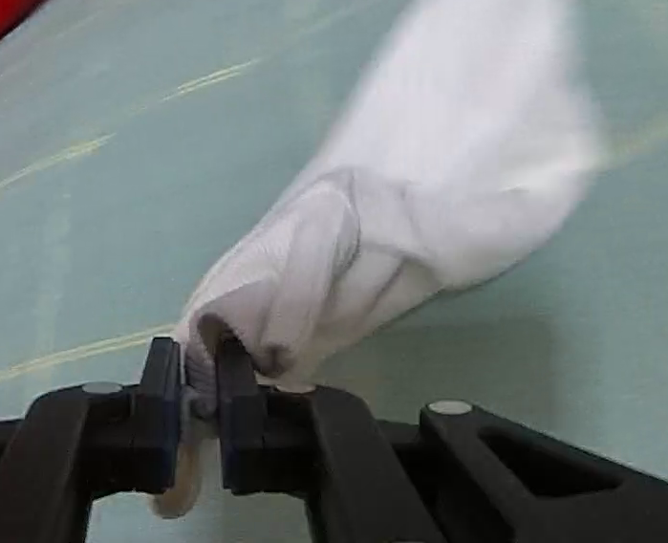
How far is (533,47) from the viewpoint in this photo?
0.270m

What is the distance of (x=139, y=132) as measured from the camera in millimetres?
384

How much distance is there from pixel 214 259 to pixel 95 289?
71 millimetres

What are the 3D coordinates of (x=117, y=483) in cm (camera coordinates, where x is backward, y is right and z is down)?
(-9.3, -2.9, 3.0)

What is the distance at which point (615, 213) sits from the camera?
22.8cm

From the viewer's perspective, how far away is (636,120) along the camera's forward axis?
0.239 metres

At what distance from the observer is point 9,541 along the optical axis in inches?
2.43

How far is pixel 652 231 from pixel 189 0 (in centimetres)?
33.8

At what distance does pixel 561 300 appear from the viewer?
224 millimetres

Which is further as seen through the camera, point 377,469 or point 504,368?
point 504,368

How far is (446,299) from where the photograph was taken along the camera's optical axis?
9.59 inches

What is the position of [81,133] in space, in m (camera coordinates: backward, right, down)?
(-0.415, -0.155, -0.084)

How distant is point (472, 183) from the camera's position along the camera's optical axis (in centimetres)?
24.6

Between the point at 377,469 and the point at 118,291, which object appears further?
the point at 118,291

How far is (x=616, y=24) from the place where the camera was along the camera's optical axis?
262mm

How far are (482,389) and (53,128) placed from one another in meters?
0.338

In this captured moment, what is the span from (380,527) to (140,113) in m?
0.360

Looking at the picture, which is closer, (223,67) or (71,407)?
(71,407)

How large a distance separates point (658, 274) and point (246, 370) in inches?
5.96

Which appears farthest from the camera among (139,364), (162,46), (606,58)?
(162,46)

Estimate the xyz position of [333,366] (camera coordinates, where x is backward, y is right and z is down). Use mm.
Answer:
(-242, 0, 32)

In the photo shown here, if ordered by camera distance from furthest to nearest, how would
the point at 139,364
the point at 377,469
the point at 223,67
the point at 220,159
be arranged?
the point at 223,67 > the point at 220,159 > the point at 139,364 > the point at 377,469

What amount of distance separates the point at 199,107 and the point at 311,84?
0.070 meters
